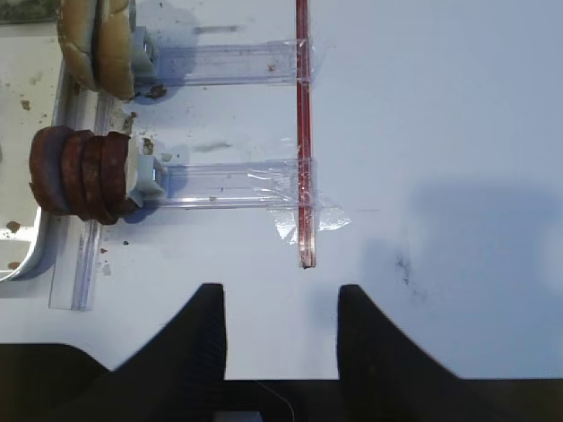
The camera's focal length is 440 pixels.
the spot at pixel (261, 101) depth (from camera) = 363 millimeters.
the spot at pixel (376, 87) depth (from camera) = 360 millimeters.
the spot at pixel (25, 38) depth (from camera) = 387 millimeters.
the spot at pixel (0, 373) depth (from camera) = 318 millimeters.
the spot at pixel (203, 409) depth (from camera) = 96 millimeters.
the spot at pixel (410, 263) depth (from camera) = 322 millimeters.
